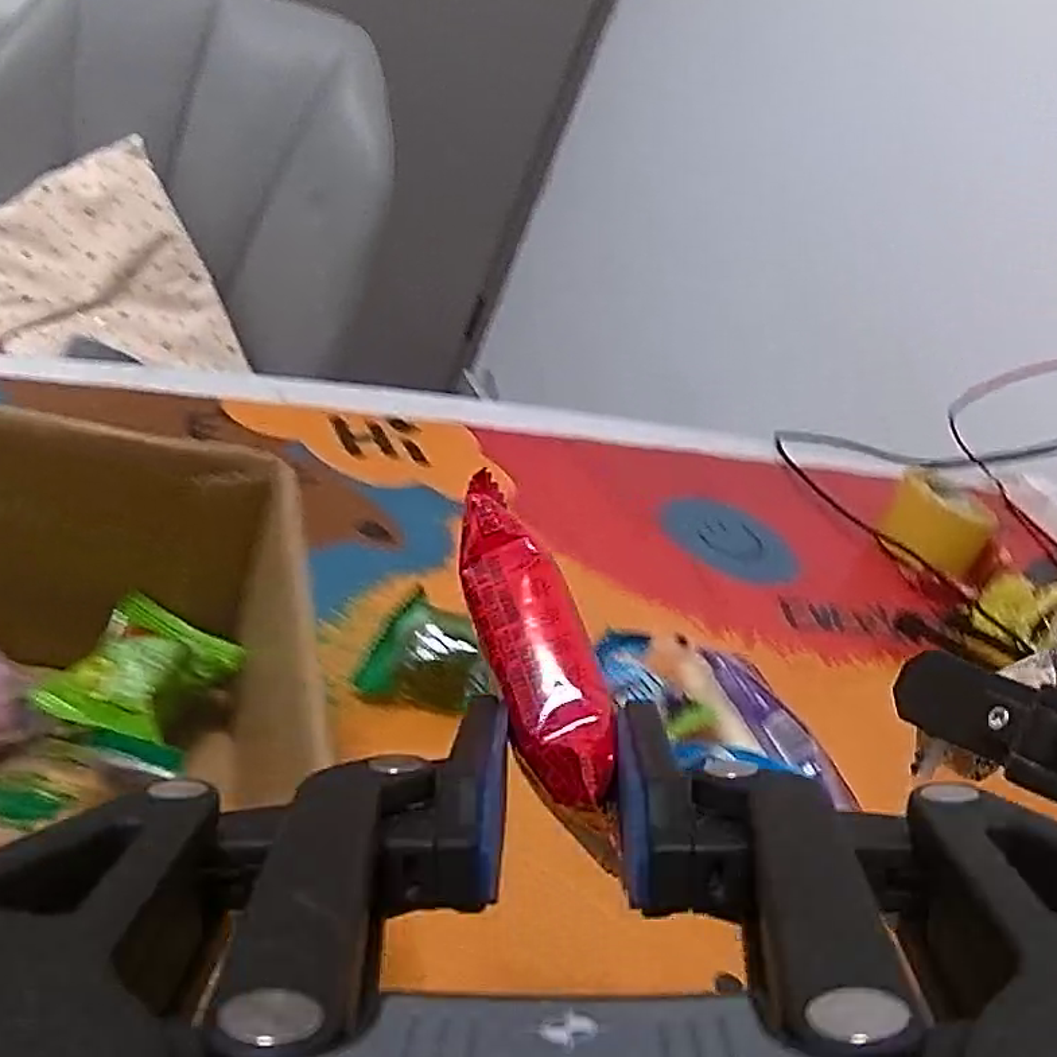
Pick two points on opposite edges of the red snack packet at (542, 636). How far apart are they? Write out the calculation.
Actual span ≈ 1.6 cm
Edges: (484, 657), (581, 624)
Span in pixels = sqrt((581 - 484)^2 + (657 - 624)^2) = 102 px
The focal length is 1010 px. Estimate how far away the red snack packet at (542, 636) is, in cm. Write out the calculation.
Distance from the camera = focal length * actual span / span in pixels = 1010 * 1.6 / 102 = 15.8 cm
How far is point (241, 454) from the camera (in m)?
0.297
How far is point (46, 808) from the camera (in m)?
0.226
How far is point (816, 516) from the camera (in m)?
0.698
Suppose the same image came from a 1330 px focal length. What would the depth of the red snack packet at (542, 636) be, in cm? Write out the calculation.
Distance from the camera = focal length * actual span / span in pixels = 1330 * 1.6 / 102 = 20.9 cm
